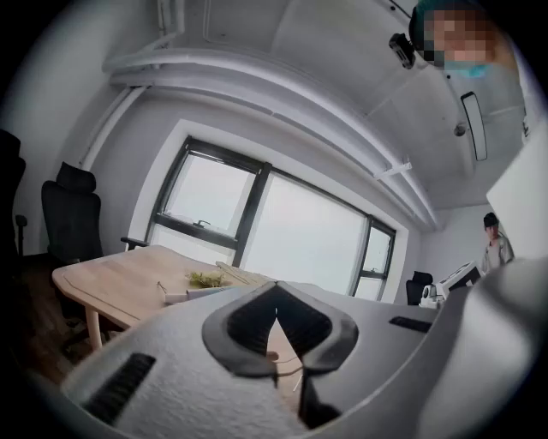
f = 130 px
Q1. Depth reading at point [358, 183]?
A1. Looks like 137.3 centimetres.

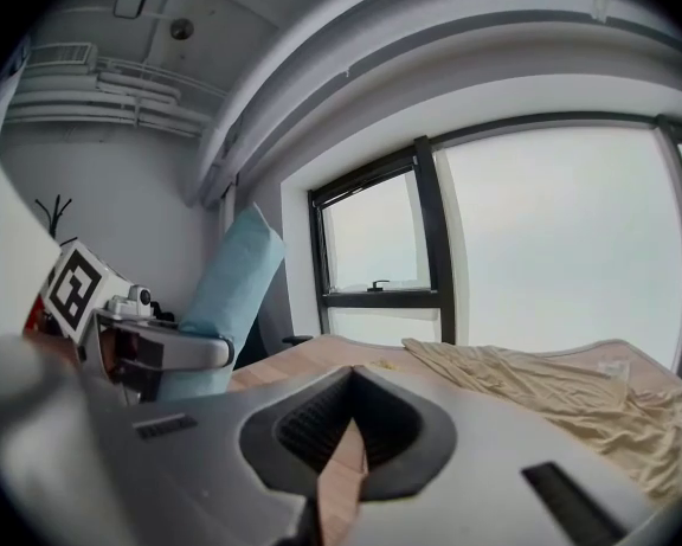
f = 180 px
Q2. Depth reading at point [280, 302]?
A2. Looks like 128.2 centimetres.

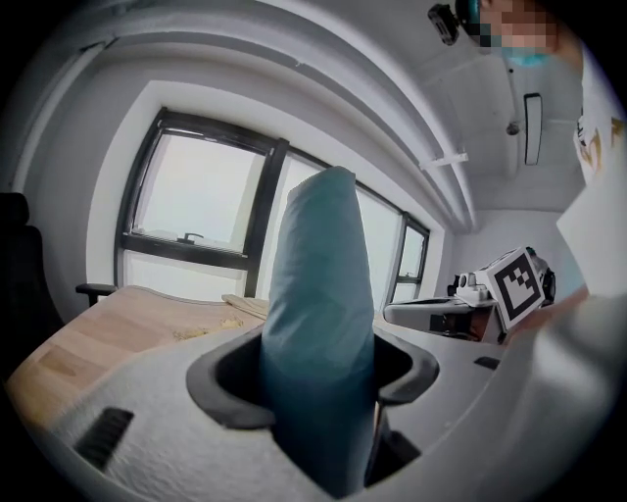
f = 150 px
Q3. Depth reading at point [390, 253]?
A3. Looks like 183.1 centimetres.

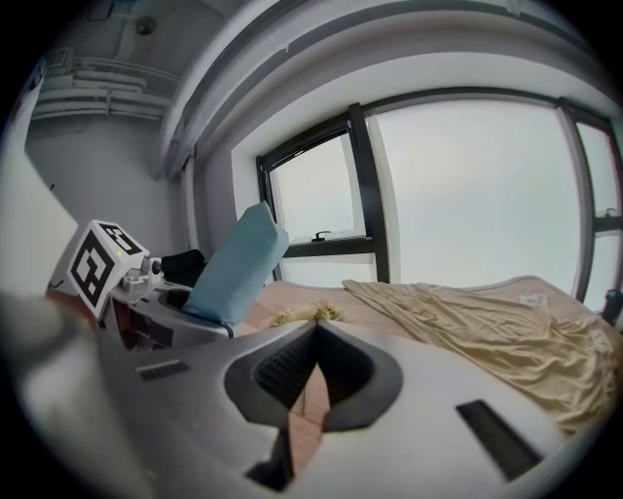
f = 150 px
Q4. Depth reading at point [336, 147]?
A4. Looks like 92.7 centimetres.

